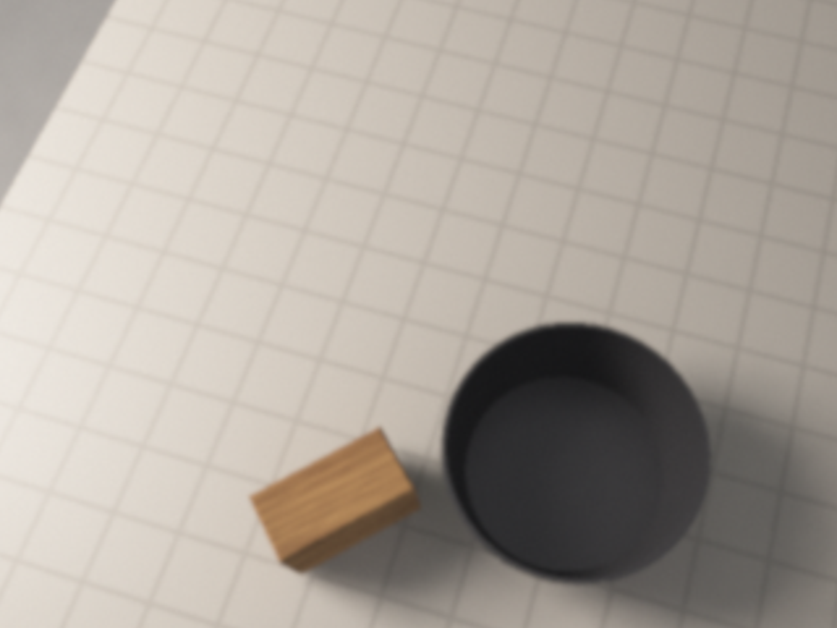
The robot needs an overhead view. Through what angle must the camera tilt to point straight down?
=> about 24 deg
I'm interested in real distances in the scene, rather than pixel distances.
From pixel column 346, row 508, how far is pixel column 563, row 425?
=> about 118 mm
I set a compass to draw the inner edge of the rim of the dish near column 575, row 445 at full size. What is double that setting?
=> about 112 mm
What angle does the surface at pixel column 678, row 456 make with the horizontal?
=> about 77 deg
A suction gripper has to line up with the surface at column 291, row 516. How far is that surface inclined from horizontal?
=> about 0 deg
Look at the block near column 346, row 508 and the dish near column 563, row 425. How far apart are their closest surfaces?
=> about 13 mm
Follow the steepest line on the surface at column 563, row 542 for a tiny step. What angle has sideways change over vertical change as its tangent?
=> about 90 deg
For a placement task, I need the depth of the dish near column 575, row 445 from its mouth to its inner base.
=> about 47 mm
